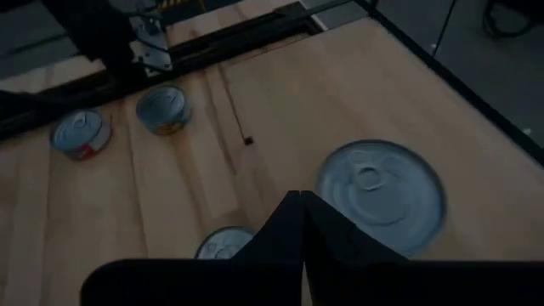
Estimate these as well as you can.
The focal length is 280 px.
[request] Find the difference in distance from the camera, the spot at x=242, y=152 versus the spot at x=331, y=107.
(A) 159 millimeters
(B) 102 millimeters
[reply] (A)
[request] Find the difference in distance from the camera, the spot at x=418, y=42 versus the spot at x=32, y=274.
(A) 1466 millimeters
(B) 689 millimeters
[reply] (A)
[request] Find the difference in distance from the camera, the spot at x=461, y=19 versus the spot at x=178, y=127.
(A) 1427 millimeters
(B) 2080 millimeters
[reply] (A)
